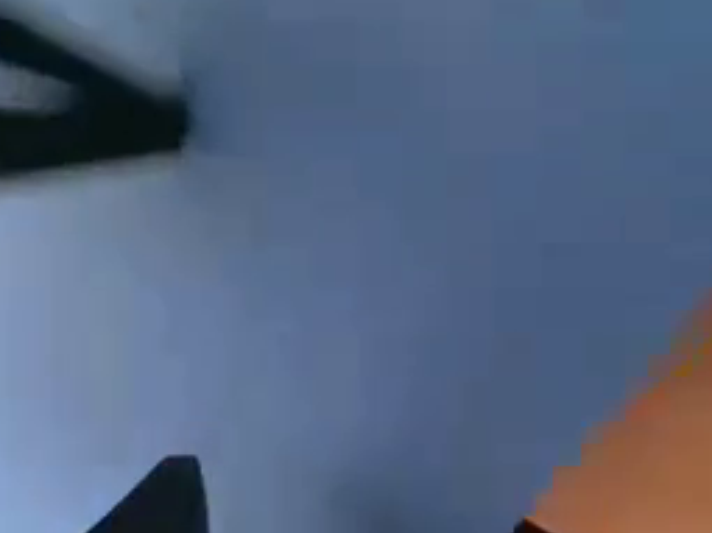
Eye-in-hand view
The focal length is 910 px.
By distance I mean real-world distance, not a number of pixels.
The spot at pixel (579, 107) is how far from the spot at pixel (450, 146)? Tell me briefly.

Somewhere around 0.8 in.

For this image, determine the depth of the spot at pixel (420, 503). Tell me briefly.

Roughly 3.6 in.

Can you tell how far the spot at pixel (450, 146) is from the camera? Answer in a sentence.

It's about 5.3 in away.

If you measured from the camera, how much farther would the spot at pixel (26, 333) be than the spot at pixel (699, 168)? Tell me briefly.

by 4.0 in

From where the camera is, is the spot at pixel (579, 107) the more distant one compared to the spot at pixel (378, 467)? (Y/N)

N

